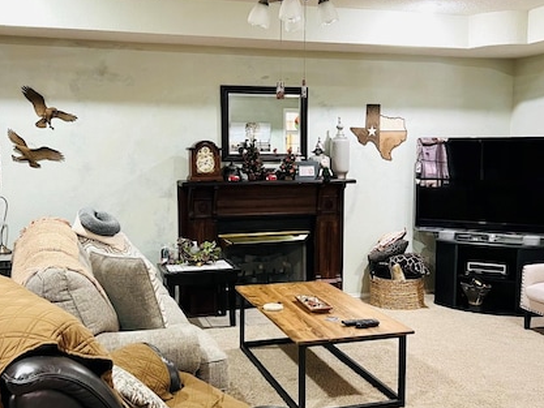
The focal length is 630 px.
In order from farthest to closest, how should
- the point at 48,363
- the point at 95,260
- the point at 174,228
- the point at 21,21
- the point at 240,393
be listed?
1. the point at 174,228
2. the point at 21,21
3. the point at 240,393
4. the point at 95,260
5. the point at 48,363

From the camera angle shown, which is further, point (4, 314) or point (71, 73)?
point (71, 73)

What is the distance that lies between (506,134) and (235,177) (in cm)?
293

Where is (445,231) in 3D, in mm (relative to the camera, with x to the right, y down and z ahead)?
(1637, 259, 5923)

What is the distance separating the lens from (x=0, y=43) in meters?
5.03

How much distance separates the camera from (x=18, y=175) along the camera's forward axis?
5155 millimetres

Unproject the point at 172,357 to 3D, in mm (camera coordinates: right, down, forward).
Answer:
(-460, 714, 2892)

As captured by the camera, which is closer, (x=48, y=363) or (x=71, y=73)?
(x=48, y=363)

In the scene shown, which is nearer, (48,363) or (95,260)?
(48,363)

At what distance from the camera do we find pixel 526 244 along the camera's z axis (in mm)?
5439

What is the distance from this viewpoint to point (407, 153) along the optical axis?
6.18 meters

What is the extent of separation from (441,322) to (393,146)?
179 centimetres

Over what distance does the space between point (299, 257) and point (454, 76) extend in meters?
2.38

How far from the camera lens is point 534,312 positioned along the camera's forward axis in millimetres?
4948

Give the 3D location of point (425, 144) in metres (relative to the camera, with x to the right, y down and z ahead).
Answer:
(1.47, -0.57, 5.99)

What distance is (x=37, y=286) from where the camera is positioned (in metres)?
2.59

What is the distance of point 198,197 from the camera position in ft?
17.8

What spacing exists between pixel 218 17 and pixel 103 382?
4.04 metres

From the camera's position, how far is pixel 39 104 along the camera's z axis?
16.9ft

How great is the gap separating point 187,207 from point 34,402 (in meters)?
4.13

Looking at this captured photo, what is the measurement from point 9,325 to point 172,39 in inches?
160

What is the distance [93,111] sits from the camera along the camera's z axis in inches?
208

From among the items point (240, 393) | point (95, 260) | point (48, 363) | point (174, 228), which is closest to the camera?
point (48, 363)
